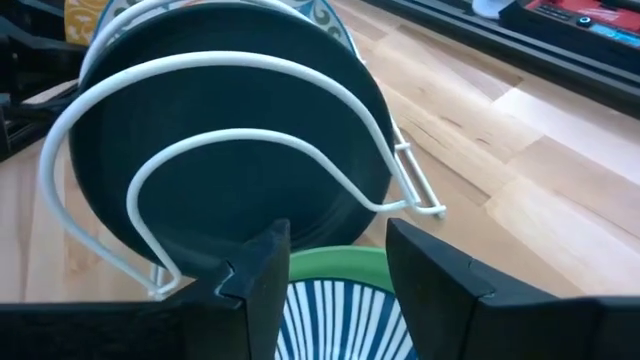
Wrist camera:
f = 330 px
(1) Point [119, 124] and point [193, 241]: which of them is farther from the lens? Format: JSON
Solution: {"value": "point [193, 241]"}
(2) Quick one: depth of point [155, 86], in millimeters? Format: JSON
Solution: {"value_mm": 167}
(3) How far would I have to move to get from point [439, 221] to point [155, 86] in a straight line, in millimeters? Format: JSON
Solution: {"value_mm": 209}
(4) Straight-line distance, point [193, 241] to point [387, 279], in millimeters? Format: JSON
Solution: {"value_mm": 132}
